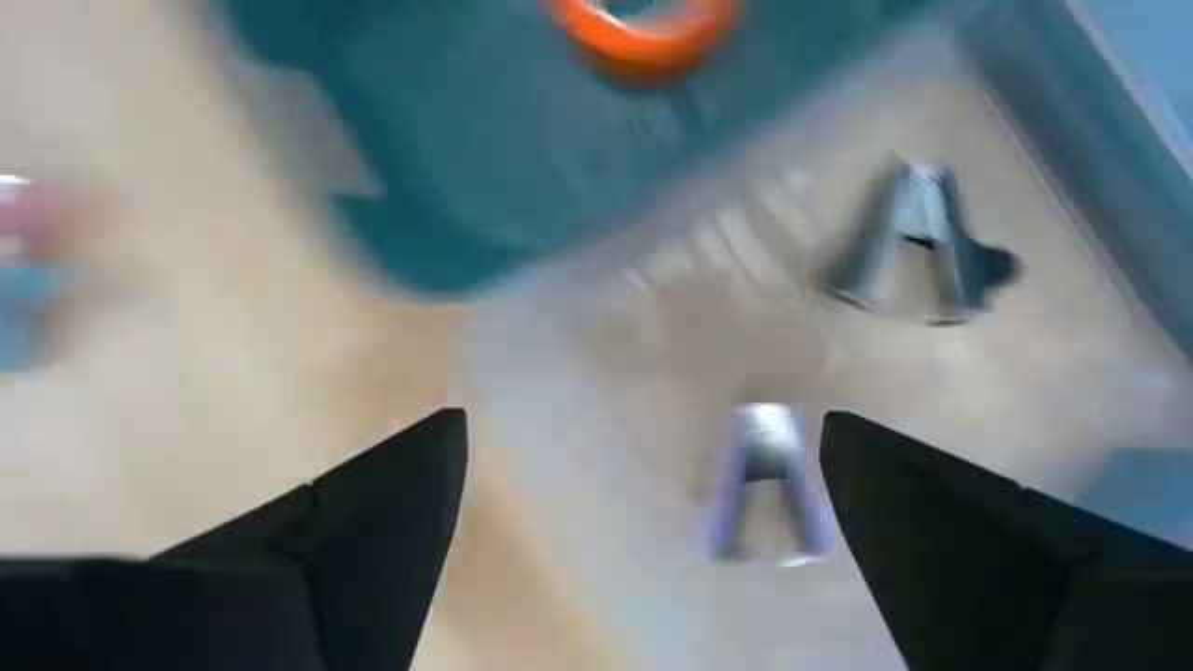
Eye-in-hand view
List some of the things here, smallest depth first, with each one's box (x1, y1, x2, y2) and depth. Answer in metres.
- orange ring: [550, 0, 736, 84]; 0.206 m
- gray metal clip: [826, 162, 1020, 324]; 0.214 m
- purple metal clip: [708, 403, 835, 567]; 0.230 m
- teal plastic tray: [224, 0, 938, 296]; 0.237 m

